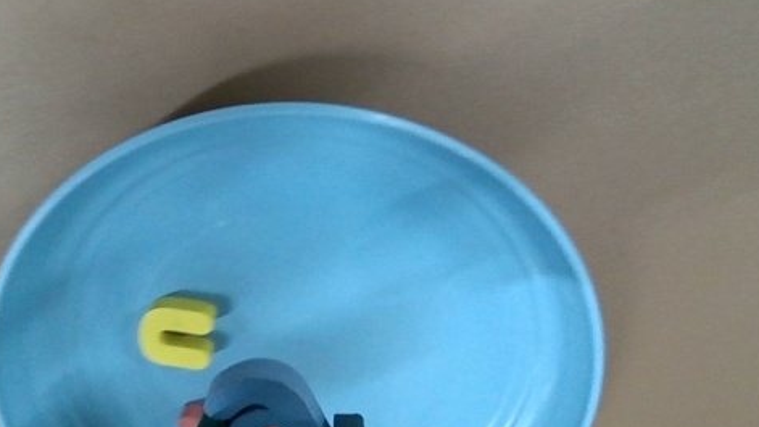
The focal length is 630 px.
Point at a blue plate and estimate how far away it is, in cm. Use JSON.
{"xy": [448, 261], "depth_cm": 20.5}
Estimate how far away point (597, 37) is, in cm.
18.0
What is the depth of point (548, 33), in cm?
17.9
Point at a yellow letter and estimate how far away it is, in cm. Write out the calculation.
Position in the image: (178, 331)
Opposite edges: (174, 365), (179, 296)
Span in the image = sqrt((179 - 174)^2 + (365 - 296)^2) = 69 px
Physical span: about 2.4 cm
Depth = focal length * physical span / span in the image = 630 * 2.4 / 69 = 21.9 cm
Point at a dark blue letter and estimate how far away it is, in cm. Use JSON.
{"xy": [263, 395], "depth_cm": 14.5}
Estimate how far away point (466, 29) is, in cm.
17.9
